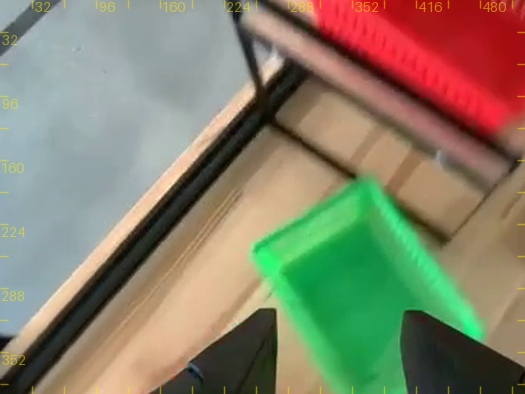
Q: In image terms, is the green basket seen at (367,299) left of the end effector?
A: Nope.
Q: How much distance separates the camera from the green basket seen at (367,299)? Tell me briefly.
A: Approximately 39.9 centimetres.
